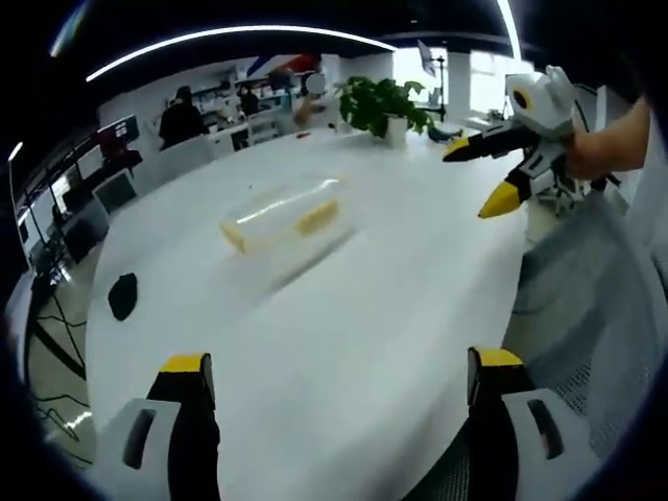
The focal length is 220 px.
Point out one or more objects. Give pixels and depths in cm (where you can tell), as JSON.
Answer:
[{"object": "clear plastic food container", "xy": [281, 224]}, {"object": "potted plant", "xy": [378, 104], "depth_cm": 64.2}, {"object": "grey mesh chair", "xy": [595, 313]}, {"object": "round white table", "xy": [343, 313], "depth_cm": 22.5}]

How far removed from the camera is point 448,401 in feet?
0.464

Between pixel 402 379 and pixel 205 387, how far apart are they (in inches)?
6.25

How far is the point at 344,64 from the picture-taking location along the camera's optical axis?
4477 mm

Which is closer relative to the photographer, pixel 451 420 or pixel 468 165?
pixel 451 420

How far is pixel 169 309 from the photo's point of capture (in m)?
0.229

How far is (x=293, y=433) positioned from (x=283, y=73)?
15.530 ft

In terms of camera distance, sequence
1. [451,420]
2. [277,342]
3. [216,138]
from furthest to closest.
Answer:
[216,138] > [277,342] > [451,420]

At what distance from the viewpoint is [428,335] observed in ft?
0.643

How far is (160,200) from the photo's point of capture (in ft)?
1.863

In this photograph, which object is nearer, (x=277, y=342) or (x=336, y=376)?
(x=336, y=376)

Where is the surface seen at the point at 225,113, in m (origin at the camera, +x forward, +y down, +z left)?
(3.600, -2.936, 2.432)

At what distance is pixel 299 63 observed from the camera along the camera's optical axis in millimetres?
3937

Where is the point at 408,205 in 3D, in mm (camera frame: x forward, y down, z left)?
(393, -85, -128)

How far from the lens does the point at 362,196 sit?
16.81 inches

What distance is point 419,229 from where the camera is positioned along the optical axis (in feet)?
1.096

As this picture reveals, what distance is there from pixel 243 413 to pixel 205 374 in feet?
0.375

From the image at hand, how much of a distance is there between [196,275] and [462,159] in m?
0.416
